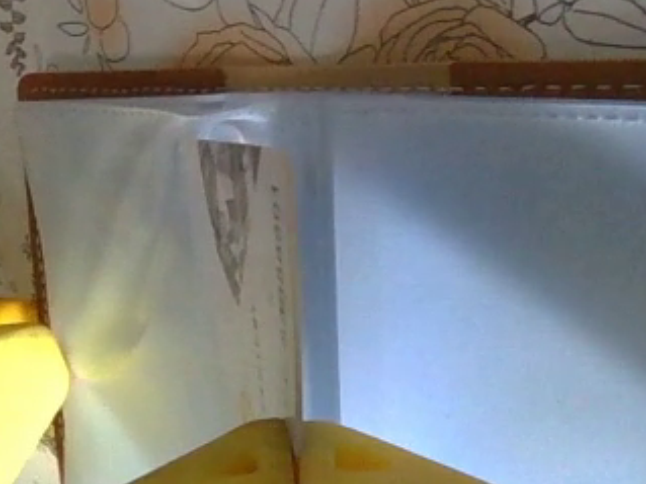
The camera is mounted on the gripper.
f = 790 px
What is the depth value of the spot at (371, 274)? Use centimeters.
Around 11.0 cm.

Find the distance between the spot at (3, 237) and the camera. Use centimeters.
The spot at (3, 237) sits about 19.5 cm away.

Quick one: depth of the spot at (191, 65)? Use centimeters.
About 13.7 cm.

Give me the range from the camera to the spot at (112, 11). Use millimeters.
148 mm or so.

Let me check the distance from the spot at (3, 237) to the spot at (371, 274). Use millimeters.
Straight line: 122 mm.

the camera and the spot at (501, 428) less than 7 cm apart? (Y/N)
N

